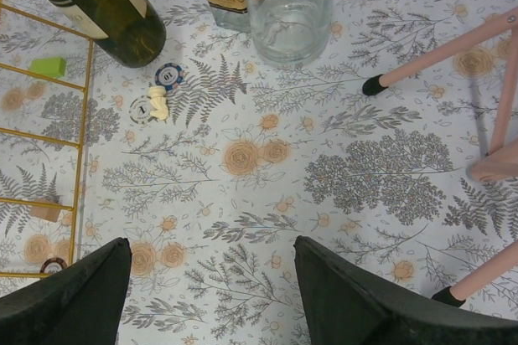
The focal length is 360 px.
Measured along the approach axis, the fingertips are short of the wine bottle seen at <115, 18> by 11 inches.
For the fingers to line up with the wine bottle seen at <115, 18>, the hand should shift 4 inches to the left.
